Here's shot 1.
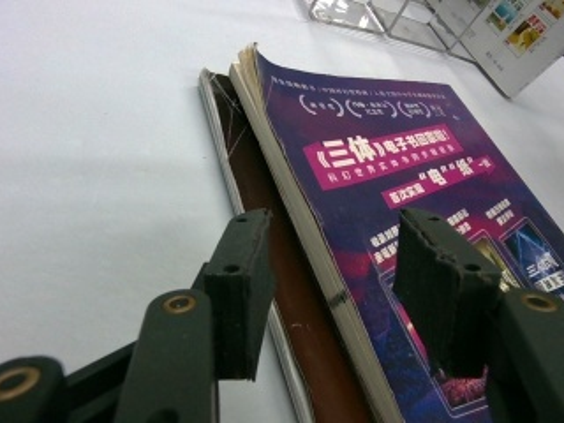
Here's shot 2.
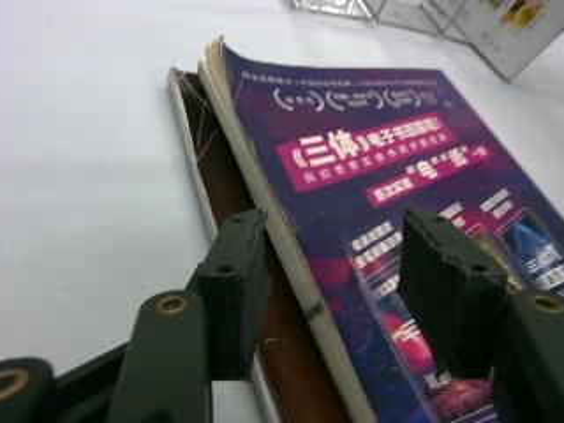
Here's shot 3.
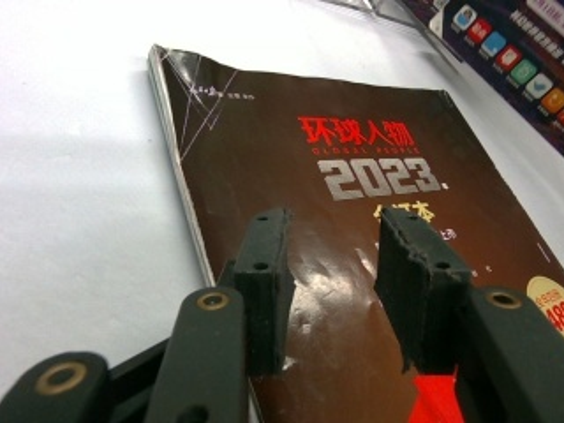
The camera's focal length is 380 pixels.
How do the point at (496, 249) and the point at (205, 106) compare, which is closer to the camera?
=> the point at (205, 106)
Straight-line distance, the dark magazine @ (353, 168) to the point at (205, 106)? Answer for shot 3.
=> 7.7 centimetres
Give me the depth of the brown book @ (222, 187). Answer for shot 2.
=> 17.0 centimetres
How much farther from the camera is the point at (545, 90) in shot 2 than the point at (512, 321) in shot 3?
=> 32.4 centimetres
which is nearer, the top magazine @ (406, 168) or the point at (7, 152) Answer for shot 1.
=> the point at (7, 152)
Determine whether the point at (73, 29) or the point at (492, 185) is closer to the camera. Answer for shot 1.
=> the point at (73, 29)
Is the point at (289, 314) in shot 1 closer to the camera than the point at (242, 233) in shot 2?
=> no
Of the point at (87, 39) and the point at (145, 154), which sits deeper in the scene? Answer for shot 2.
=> the point at (87, 39)
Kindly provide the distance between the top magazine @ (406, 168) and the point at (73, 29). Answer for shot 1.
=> 19.0 centimetres
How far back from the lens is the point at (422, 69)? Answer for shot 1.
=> 33.5 centimetres
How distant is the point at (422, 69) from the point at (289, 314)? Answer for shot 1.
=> 27.9 centimetres
